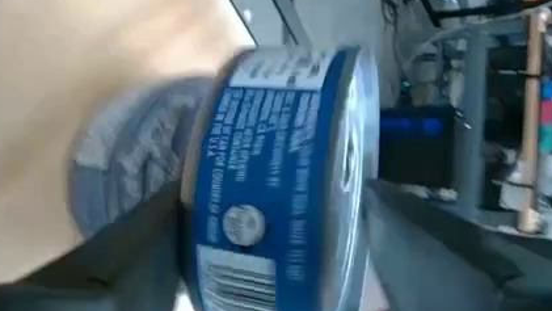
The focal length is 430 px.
the grey tin seen at <129, 150> distance from viewpoint - 5.4 inches
depth to the blue-labelled tin seen at <279, 202> - 3.4 inches
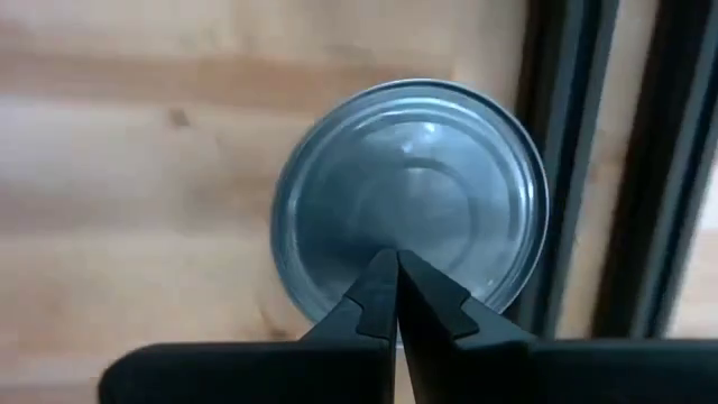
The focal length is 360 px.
the spot at <227, 38> distance from viewpoint - 4.6 inches
depth to the spot at <160, 267> - 5.2 inches
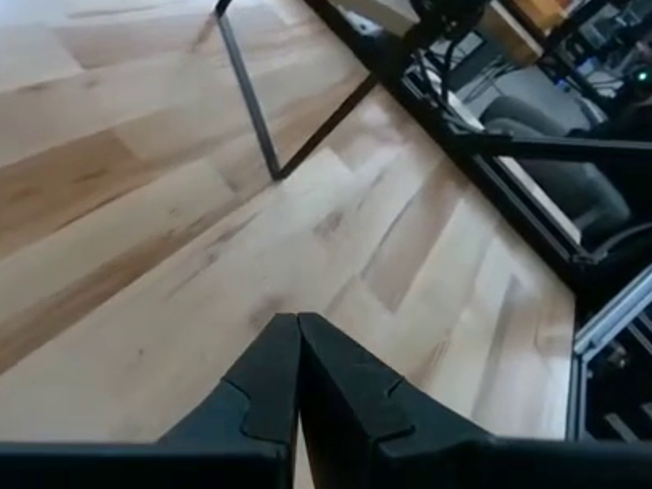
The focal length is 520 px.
the shelf seen at <246, 87> distance from viewpoint - 17.2 inches
depth to the spot at <92, 346> - 9.1 inches
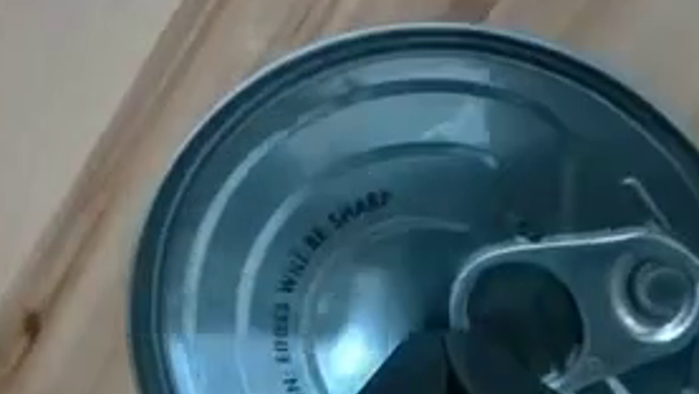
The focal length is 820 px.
the silver-blue-topped can seen at <445, 276> distance from viewpoint - 4.8 inches
depth to the spot at <172, 266> - 5.0 inches
